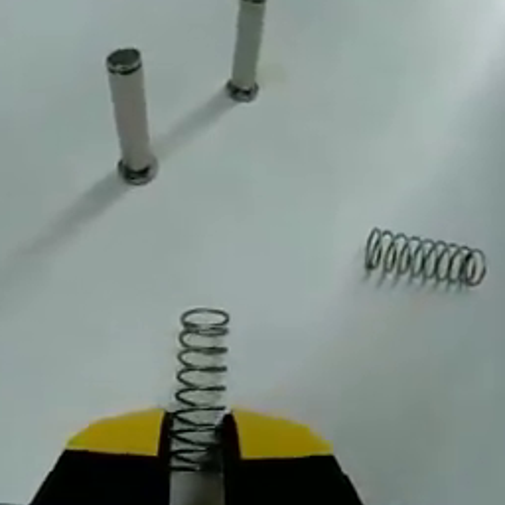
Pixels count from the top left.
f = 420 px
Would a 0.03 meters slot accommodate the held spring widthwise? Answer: Yes.
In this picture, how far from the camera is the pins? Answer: About 0.143 meters.
